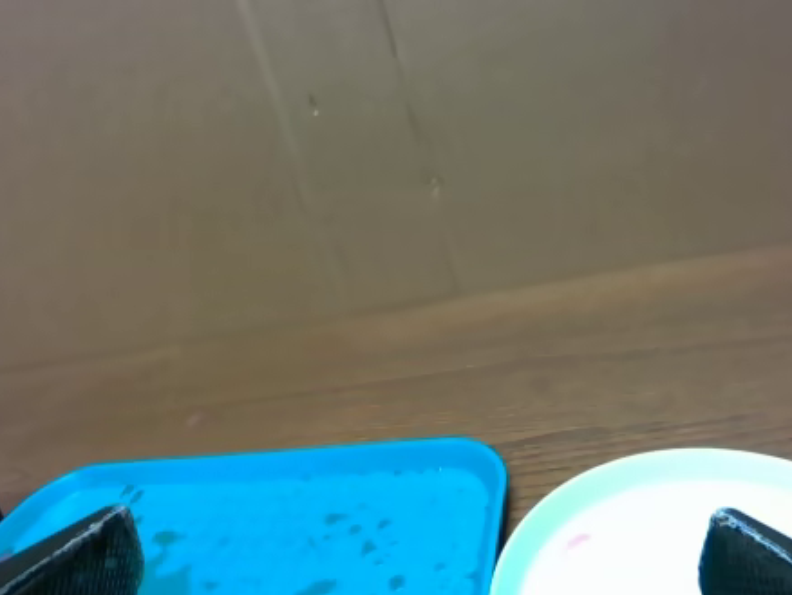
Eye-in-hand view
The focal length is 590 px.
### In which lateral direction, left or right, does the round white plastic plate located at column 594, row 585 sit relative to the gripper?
Right

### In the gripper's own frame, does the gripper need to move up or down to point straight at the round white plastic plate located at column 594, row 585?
Down

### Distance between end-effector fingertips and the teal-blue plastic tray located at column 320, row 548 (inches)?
11.7 in

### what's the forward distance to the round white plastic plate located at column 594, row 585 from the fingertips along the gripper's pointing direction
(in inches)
5.1 in

